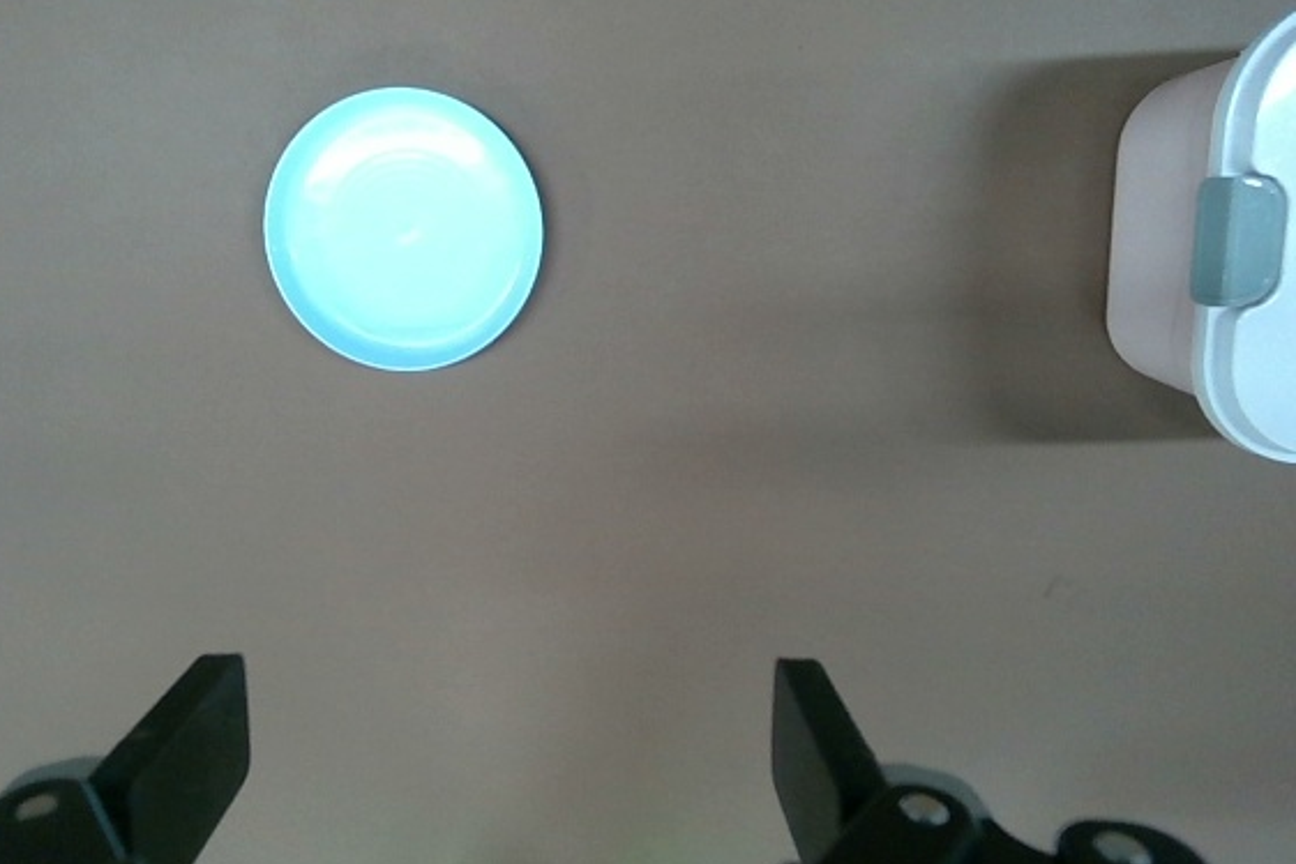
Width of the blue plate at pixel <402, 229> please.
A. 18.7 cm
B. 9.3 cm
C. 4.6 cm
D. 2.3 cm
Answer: A
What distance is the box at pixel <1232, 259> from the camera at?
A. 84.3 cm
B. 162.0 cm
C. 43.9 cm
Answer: C
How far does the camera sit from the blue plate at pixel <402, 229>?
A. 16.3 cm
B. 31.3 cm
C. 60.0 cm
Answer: C
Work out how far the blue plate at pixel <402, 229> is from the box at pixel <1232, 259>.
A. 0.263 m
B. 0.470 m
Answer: B
